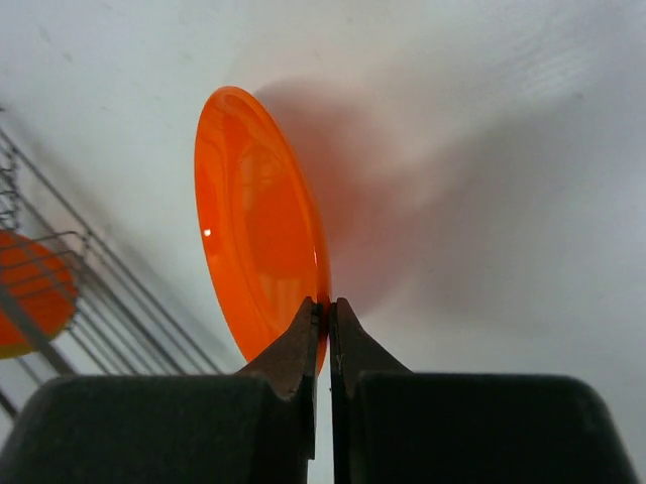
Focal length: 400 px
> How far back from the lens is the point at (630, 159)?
143 millimetres
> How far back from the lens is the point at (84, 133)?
324 millimetres
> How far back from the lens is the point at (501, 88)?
155 millimetres
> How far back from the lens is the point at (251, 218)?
234 millimetres
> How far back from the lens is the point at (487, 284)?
193 millimetres
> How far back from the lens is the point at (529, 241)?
174 millimetres
